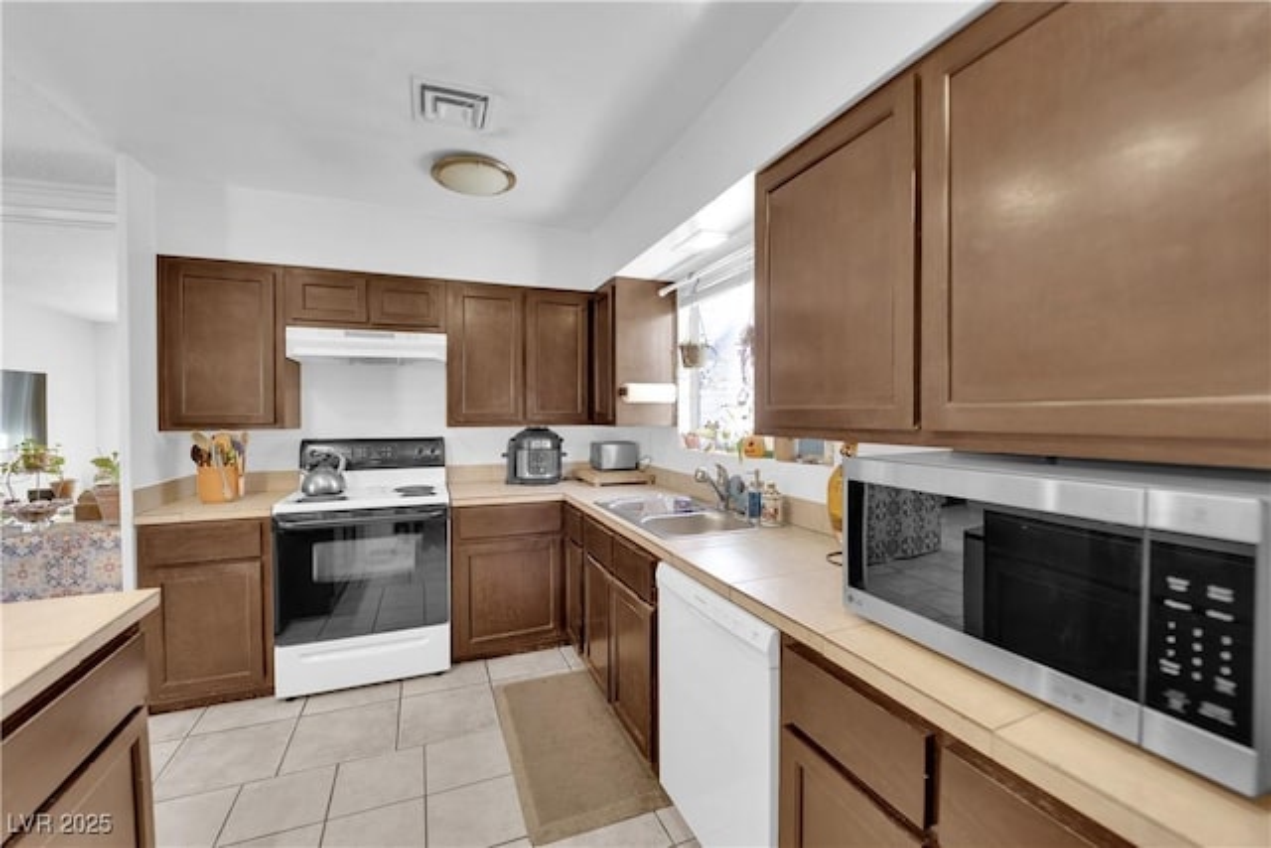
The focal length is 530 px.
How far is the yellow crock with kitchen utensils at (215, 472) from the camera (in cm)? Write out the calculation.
Edges: (218, 431), (218, 503)
True span ≈ 36.1 cm
Apparent span = 503 - 431 = 72 px
Depth = focal length · true span / apparent span = 530 · 36.1 / 72 = 265.7 cm
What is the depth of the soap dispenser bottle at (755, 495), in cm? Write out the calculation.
Edges: (755, 469), (755, 522)
True span ≈ 22.0 cm
Apparent span = 522 - 469 = 53 px
Depth = focal length · true span / apparent span = 530 · 22.0 / 53 = 220.0 cm
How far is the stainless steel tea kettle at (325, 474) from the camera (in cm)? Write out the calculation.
Edges: (322, 451), (322, 497)
True span ≈ 23.6 cm
Apparent span = 497 - 451 = 46 px
Depth = focal length · true span / apparent span = 530 · 23.6 / 46 = 271.9 cm
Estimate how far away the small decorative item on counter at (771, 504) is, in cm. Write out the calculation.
Edges: (773, 483), (772, 526)
True span ≈ 17.2 cm
Apparent span = √((773 - 772)² + (526 - 483)²) = 43 px
Depth = focal length · true span / apparent span = 530 · 17.2 / 43 = 212.0 cm
